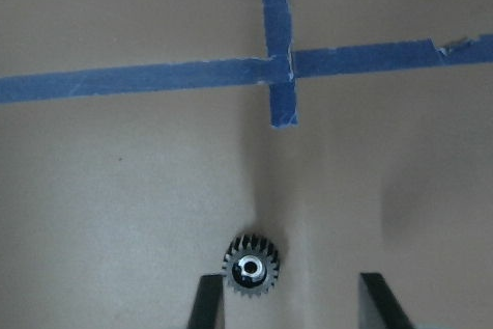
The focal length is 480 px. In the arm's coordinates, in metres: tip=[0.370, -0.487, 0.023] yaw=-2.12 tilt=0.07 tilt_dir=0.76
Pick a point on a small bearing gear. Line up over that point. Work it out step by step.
Small bearing gear: at (251, 263)
Spot straight below the gripper: (290, 267)
Gap right in the image ≈ -0.016 m
Gap up in the image ≈ 0.004 m
Image right, in the arm's axes = (cos(yaw), sin(yaw)) = (cos(-2.12), sin(-2.12)) = (-0.522, -0.853)
Image up, in the arm's axes = (-sin(yaw), cos(yaw)) = (0.853, -0.522)
Move = gap right × image right + gap up × image up = -0.016 × (-0.522, -0.853) + 0.004 × (0.853, -0.522) = (0.012, 0.012) m
Goal = tip + move = (0.370, -0.487) + (0.012, 0.012) = (0.382, -0.475) m
Distance to move = √(0.012² + 0.012²) = 0.017 m
Lined up before moving (within 0.02 m)? 0.017 < 0.02, so yes
